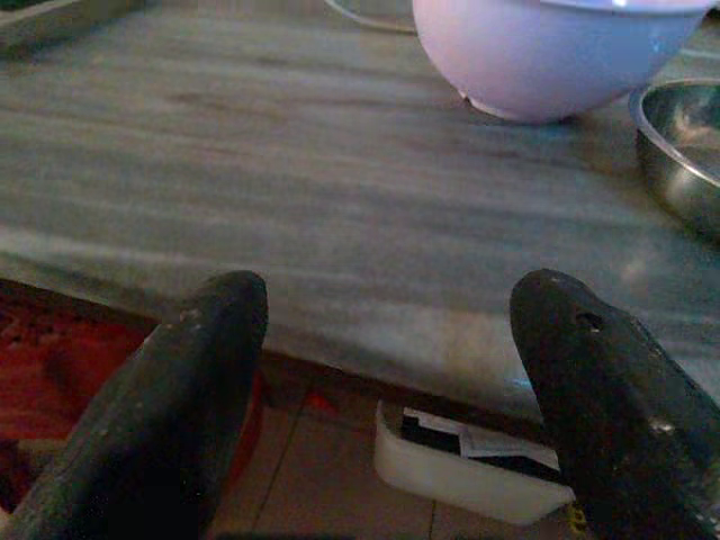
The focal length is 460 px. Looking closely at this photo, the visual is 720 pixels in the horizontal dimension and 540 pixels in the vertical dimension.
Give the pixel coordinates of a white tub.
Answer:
(461, 474)

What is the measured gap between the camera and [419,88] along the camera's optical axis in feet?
0.965

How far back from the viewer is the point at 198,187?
0.195 metres

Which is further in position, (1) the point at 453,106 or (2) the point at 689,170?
(1) the point at 453,106

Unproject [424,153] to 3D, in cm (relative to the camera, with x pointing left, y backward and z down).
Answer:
(-3.1, -23.2, -5.8)

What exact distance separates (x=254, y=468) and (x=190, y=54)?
65.2cm

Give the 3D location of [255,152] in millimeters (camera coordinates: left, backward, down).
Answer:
(52, -220, -56)

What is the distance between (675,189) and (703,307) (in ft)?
0.163

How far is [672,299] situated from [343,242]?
12.3 cm

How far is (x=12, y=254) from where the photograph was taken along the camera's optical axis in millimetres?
161

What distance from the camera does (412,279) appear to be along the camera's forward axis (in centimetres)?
16.3

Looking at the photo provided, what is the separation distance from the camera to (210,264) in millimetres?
162

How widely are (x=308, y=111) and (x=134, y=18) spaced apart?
0.670 feet

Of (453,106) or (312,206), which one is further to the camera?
(453,106)

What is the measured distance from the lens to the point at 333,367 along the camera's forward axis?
0.138 m

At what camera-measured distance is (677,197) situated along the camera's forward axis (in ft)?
0.604

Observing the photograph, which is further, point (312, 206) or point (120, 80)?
point (120, 80)

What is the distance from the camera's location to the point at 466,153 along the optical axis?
0.769ft
